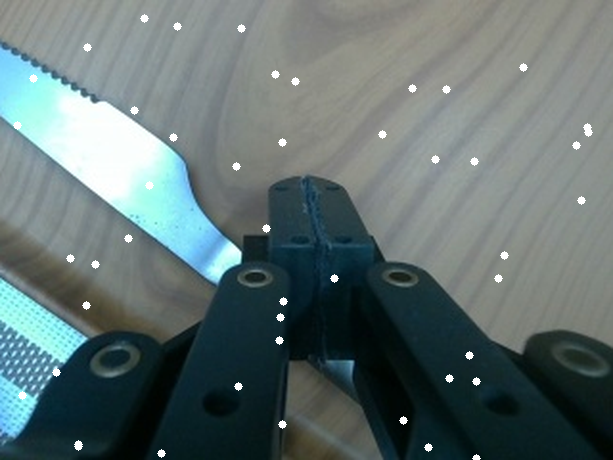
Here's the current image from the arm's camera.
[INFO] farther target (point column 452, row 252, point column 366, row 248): Point column 452, row 252.
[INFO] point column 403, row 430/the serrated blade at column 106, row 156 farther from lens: The serrated blade at column 106, row 156.
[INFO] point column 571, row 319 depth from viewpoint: 11.8 cm.
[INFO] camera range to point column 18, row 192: 10.3 cm.
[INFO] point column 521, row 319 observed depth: 11.7 cm.
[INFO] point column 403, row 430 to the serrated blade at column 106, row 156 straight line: 9.3 cm.
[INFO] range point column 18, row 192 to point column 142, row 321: 4.7 cm.
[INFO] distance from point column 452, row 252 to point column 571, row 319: 3.7 cm.
